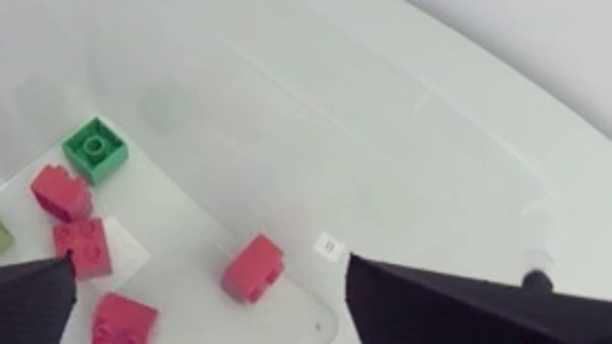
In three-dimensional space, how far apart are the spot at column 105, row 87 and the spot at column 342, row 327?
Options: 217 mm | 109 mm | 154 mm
217 mm
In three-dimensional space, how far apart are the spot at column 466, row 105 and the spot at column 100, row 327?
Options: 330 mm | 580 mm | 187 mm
330 mm
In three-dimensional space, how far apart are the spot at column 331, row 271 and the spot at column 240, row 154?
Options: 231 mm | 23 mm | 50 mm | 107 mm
107 mm
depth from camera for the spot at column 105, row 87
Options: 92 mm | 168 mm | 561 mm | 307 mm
307 mm
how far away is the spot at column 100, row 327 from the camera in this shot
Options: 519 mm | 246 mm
246 mm
